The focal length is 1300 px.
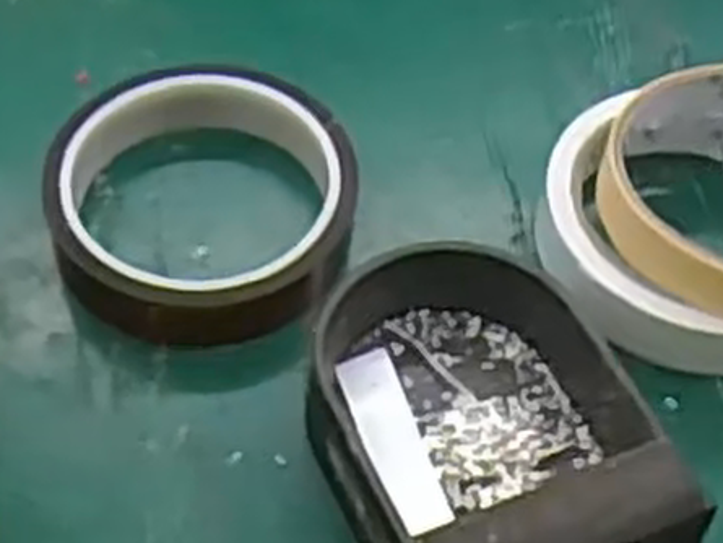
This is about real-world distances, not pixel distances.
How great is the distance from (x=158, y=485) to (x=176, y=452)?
1.1 centimetres

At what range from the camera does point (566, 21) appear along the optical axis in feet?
1.504

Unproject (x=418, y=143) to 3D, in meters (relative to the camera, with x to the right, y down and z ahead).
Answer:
(0.018, -0.041, 0.424)

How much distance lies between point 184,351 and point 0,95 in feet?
0.385

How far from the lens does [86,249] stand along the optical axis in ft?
1.181

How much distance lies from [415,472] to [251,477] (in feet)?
0.143

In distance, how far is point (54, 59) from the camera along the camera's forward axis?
433 mm

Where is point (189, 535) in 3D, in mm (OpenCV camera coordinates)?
(-45, 68, 333)

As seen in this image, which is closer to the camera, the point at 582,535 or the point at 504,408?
the point at 582,535

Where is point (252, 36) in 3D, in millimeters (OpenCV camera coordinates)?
(-38, -81, 448)

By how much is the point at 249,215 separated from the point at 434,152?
0.064 m

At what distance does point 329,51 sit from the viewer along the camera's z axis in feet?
1.462

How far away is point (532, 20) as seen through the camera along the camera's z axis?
0.459 metres

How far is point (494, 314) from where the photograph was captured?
368mm

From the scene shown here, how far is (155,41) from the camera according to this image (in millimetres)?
444

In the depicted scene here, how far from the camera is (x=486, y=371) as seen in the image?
363 millimetres

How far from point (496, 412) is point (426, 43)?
153 millimetres

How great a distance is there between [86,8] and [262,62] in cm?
6.6

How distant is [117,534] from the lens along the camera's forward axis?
0.331 m
